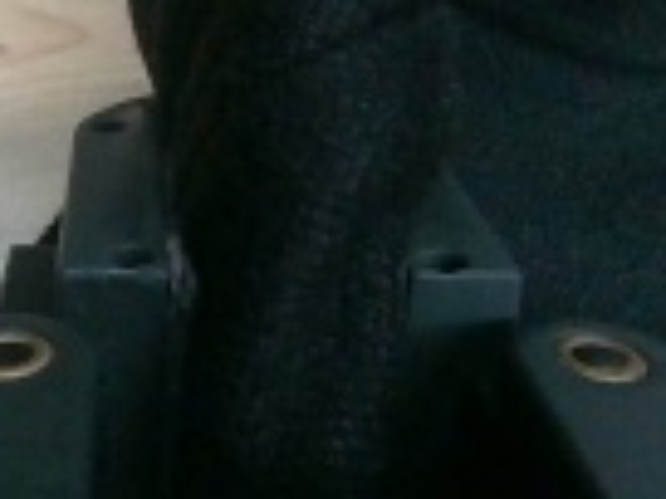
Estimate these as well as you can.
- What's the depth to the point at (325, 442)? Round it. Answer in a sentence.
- Looking through the camera, the point at (325, 442) is about 3 inches away.
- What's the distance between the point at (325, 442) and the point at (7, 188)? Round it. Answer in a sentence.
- The point at (7, 188) lies at a distance from the point at (325, 442) of about 6 inches.
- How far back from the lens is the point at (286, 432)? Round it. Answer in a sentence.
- The point at (286, 432) has a depth from the camera of 3 inches.
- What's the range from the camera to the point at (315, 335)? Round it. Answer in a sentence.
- The point at (315, 335) has a depth from the camera of 3 inches.
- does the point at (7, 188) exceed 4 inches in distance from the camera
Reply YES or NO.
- YES
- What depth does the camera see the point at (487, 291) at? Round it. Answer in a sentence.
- The scene depth at the point at (487, 291) is 3 inches.
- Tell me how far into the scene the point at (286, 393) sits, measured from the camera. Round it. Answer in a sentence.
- The point at (286, 393) sits 3 inches from the camera.
